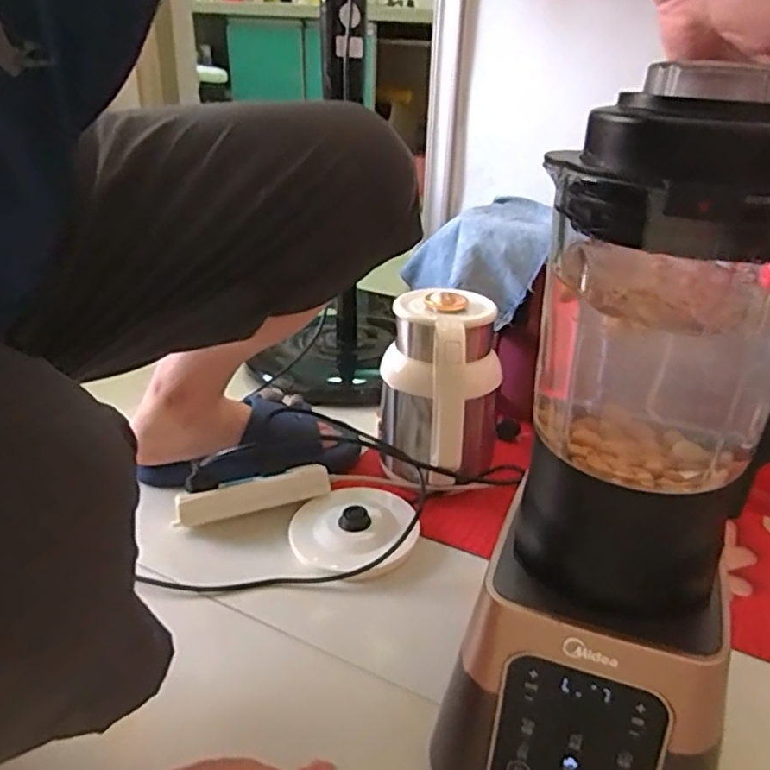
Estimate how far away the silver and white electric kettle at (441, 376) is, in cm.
77.4
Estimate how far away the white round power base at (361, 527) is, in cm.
73.3
